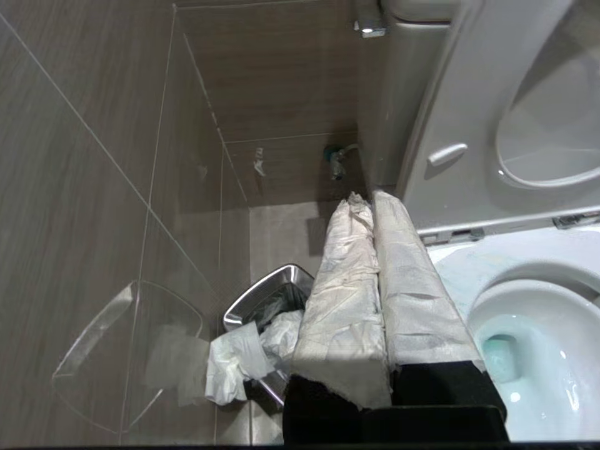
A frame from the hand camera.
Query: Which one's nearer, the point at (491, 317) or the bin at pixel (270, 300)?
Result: Between the point at (491, 317) and the bin at pixel (270, 300), the lens is nearest to the point at (491, 317).
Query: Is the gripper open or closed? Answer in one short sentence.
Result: The gripper is closed.
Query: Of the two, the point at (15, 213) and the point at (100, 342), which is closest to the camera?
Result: Between the point at (15, 213) and the point at (100, 342), the one that comes first in depth is the point at (15, 213).
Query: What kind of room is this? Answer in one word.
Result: Bathroom
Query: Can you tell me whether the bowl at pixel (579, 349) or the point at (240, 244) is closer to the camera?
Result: For the bowl at pixel (579, 349) versus the point at (240, 244), closer to the camera is the bowl at pixel (579, 349).
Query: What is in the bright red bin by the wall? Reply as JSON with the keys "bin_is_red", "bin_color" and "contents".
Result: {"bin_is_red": false, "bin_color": "silver", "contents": "crumpled white paper"}
